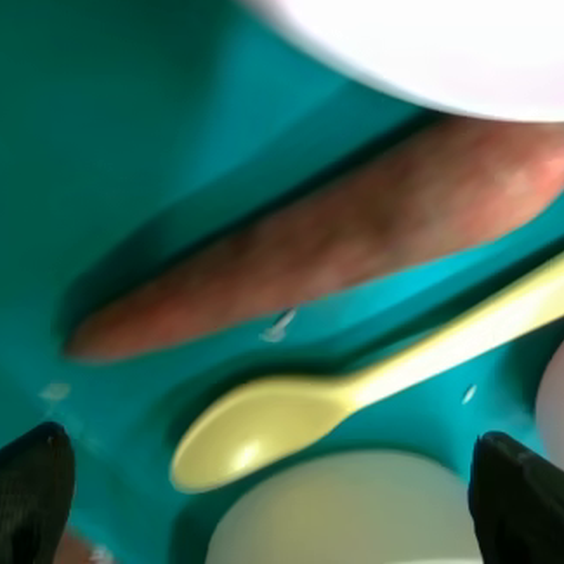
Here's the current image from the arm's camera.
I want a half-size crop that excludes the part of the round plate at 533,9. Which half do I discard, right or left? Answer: right
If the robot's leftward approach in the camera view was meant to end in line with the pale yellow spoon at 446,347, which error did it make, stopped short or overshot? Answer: overshot
